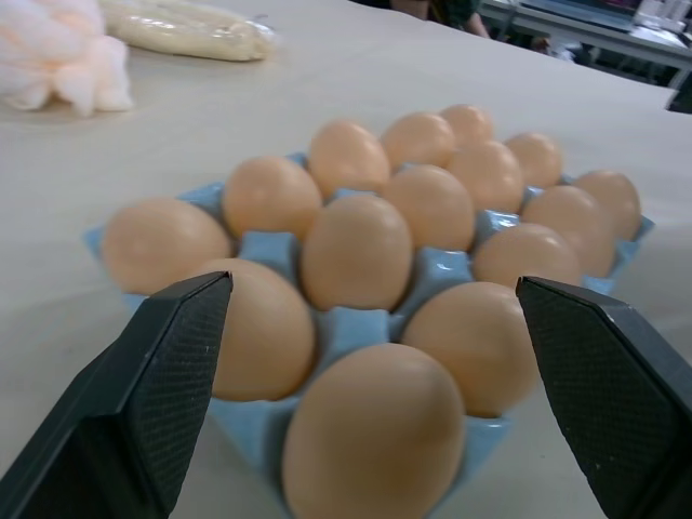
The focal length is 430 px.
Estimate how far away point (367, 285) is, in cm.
13.7
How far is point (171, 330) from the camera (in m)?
0.069
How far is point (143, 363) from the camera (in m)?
0.062
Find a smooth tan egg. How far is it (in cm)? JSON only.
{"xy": [373, 449], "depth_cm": 8.5}
